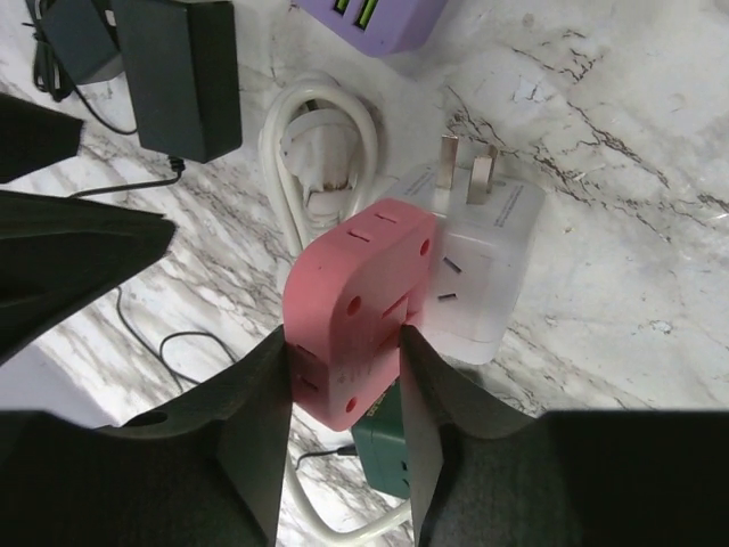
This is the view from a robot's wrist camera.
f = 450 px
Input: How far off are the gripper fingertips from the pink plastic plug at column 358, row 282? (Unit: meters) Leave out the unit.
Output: 0.039
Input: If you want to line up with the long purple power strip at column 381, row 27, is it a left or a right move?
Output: right
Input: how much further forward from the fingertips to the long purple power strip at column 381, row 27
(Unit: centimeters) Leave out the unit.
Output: 8.1
